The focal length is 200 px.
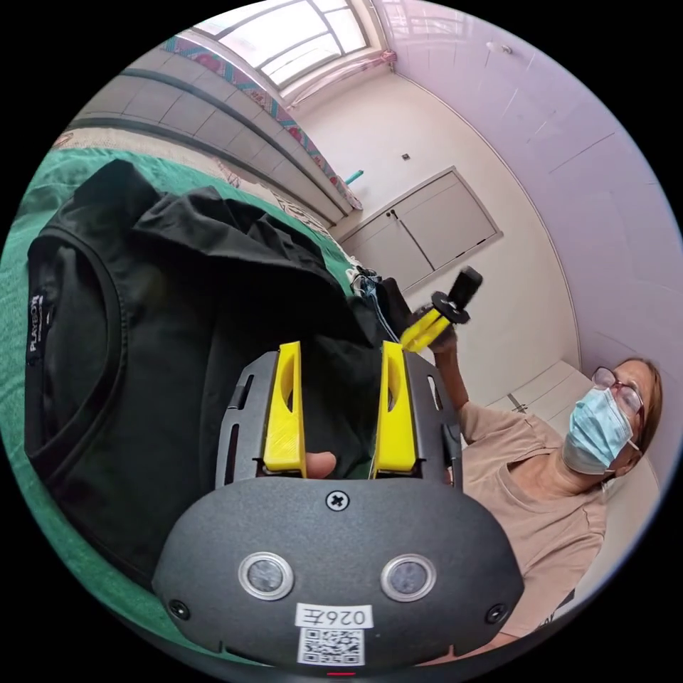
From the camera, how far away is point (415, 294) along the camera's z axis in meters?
2.573

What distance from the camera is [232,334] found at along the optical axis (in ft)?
0.658

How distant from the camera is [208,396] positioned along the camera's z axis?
15.2cm

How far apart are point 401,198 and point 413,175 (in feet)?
1.344

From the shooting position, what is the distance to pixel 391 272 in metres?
2.576

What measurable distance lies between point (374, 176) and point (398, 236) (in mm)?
965

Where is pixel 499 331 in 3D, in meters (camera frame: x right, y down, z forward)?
(2.159, -0.234, 2.278)

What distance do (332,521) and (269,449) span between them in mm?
36

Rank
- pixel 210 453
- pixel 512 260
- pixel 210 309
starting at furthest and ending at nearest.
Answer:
pixel 512 260, pixel 210 309, pixel 210 453

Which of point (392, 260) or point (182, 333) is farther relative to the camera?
point (392, 260)

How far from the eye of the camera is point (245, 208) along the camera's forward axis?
0.369 meters

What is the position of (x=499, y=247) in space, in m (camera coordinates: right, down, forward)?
(2.071, -1.340, 1.977)

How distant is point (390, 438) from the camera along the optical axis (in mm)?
70

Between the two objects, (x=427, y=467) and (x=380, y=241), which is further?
(x=380, y=241)

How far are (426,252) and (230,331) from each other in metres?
2.791

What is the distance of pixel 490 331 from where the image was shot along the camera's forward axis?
2.313m

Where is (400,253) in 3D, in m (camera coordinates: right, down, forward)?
(0.764, -1.283, 2.465)

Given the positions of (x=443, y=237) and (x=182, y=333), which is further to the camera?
(x=443, y=237)

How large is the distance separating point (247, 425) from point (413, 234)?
2.912 meters

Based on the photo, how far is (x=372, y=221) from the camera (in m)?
2.411

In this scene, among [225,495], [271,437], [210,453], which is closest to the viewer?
[225,495]

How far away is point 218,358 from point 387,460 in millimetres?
183

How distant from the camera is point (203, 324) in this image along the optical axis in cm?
17.5
